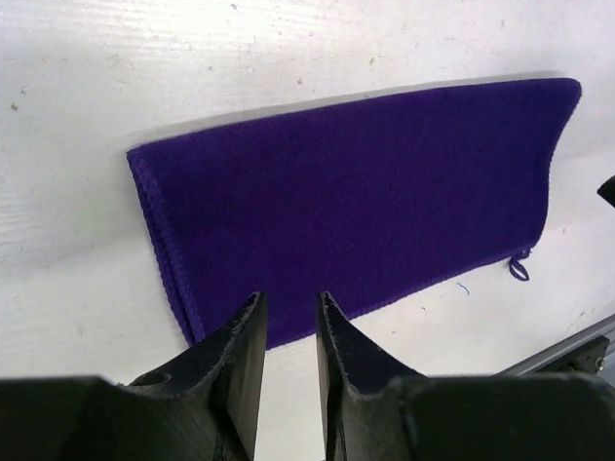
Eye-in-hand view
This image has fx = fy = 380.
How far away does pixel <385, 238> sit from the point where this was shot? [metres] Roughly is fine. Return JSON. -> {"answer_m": 0.25}
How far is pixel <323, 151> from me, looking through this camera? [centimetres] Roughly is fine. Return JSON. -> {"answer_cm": 20}
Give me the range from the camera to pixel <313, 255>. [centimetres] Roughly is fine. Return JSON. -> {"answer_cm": 23}
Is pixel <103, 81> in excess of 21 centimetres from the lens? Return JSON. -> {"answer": false}
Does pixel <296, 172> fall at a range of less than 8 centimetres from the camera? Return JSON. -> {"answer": false}
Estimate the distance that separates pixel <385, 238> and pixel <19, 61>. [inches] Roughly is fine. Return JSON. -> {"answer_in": 8}
